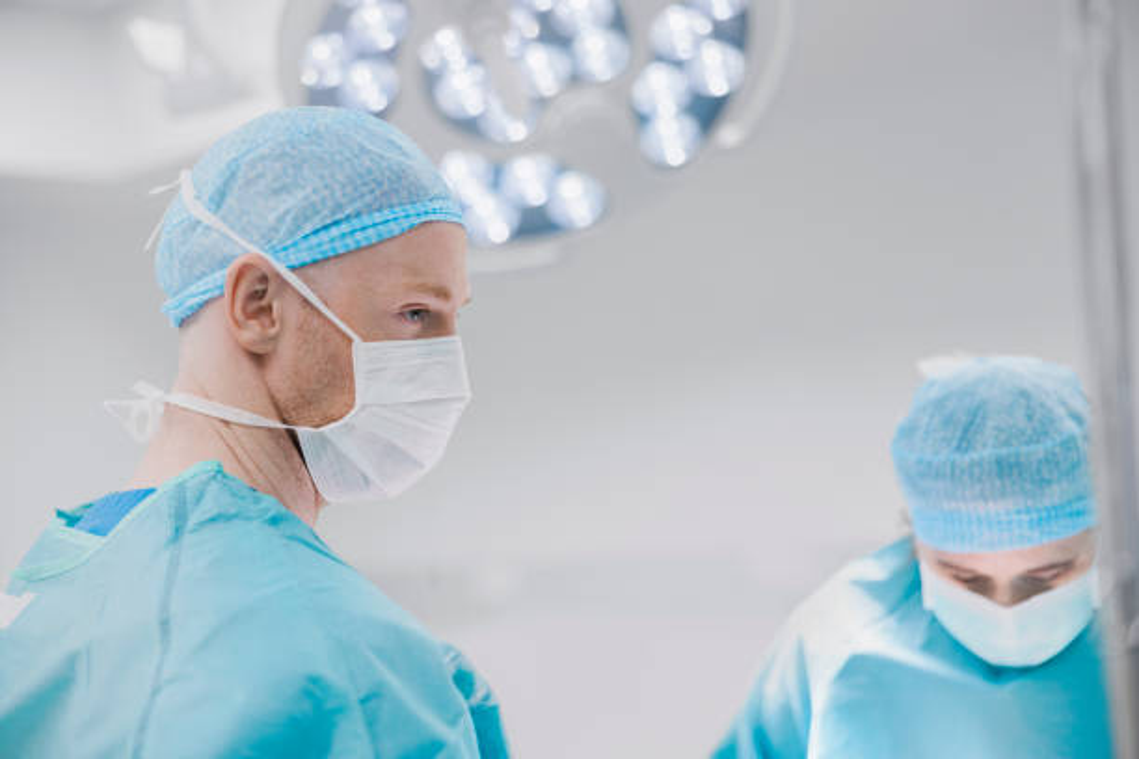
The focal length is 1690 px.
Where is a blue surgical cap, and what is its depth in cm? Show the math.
Pixel: (296, 198)
Edge pixels: (159, 246), (423, 157)
Size in pixels = √((423 − 159)² + (246 − 157)²) = 279 px
Actual size ≈ 18.5 cm
Distance = focal length × actual size / size in pixels = 1690 × 18.5 / 279 = 112.1 cm
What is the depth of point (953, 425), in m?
1.463
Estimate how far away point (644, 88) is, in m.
1.506
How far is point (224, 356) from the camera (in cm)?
112.6
